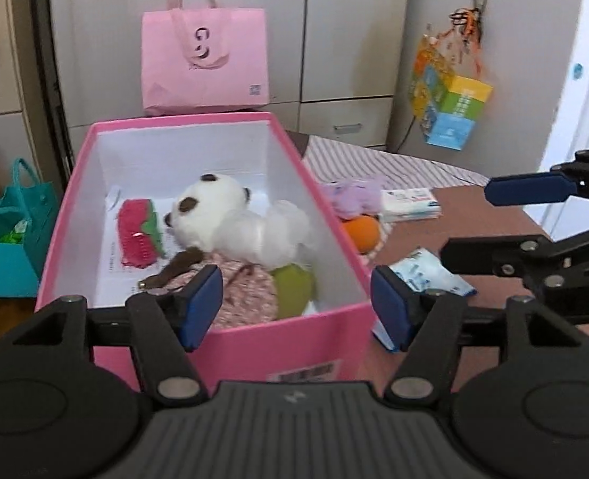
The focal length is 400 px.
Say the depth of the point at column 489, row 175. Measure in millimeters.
903
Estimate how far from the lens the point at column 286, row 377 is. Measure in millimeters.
249
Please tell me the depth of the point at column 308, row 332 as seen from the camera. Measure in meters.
0.22
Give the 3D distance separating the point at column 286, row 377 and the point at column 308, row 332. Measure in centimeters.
5
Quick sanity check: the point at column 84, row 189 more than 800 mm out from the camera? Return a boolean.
False
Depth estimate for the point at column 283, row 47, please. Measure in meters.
1.04
